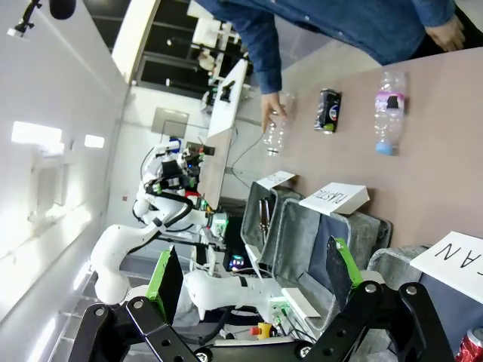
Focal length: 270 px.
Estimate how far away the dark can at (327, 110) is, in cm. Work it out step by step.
True size ≈ 5.7 cm
Opposite edges: (317, 109), (339, 113)
Size in pixels = √((339 − 317)² + (113 − 109)²) = 22 px
Distance = focal length × true size / size in pixels = 270 × 5.7 / 22 = 70.0 cm
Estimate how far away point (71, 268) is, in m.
3.241
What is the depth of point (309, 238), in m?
0.680
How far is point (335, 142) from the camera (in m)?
0.663
